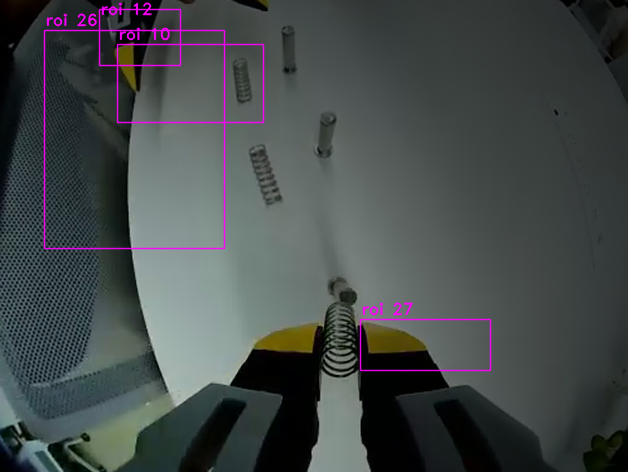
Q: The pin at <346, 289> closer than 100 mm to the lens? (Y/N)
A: N.
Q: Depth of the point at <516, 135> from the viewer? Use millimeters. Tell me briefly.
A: The camera sees the point at <516, 135> at a depth of 242 mm.
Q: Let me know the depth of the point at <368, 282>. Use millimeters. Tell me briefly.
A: The range from the camera to the point at <368, 282> is 218 mm.
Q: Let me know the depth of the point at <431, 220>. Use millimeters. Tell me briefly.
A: Along the camera's viewing axis, the point at <431, 220> is 226 mm out.
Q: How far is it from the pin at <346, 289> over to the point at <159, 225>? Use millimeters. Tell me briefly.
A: Measured point to point, the pin at <346, 289> and the point at <159, 225> are 179 mm apart.
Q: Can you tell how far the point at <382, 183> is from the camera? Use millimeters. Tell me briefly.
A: Along the camera's viewing axis, the point at <382, 183> is 229 mm out.
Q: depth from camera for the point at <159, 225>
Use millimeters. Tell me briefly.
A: From where the picture was taken, the point at <159, 225> is about 221 mm away.
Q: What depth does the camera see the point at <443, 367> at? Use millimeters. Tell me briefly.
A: The distance from the camera to the point at <443, 367> is 210 mm.
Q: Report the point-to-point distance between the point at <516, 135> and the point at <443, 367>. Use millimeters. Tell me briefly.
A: The point at <516, 135> and the point at <443, 367> are 281 mm apart.
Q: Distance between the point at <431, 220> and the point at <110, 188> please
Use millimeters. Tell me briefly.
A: The point at <431, 220> and the point at <110, 188> are 338 mm apart.
